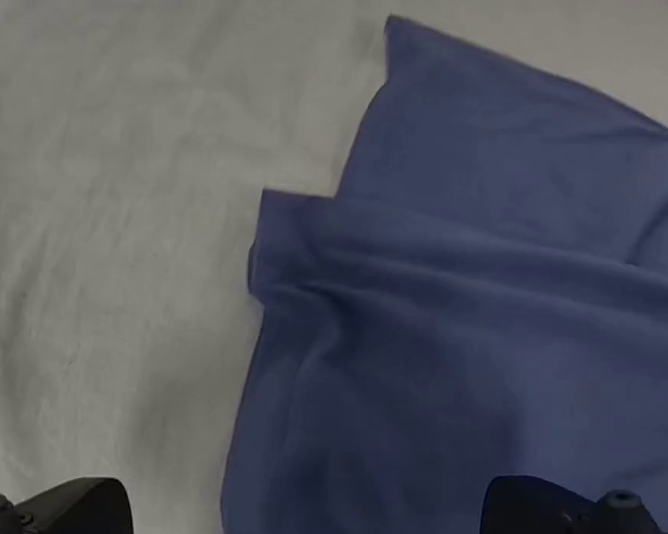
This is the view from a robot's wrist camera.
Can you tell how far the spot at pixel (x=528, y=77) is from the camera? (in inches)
11.5 in
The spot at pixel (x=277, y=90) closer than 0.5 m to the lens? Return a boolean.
true
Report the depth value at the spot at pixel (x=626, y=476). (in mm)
155 mm
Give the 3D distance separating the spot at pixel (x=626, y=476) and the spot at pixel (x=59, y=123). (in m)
0.365 m
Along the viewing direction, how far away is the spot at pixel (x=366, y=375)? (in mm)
169 mm
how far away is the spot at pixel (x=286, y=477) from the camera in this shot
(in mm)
145 mm
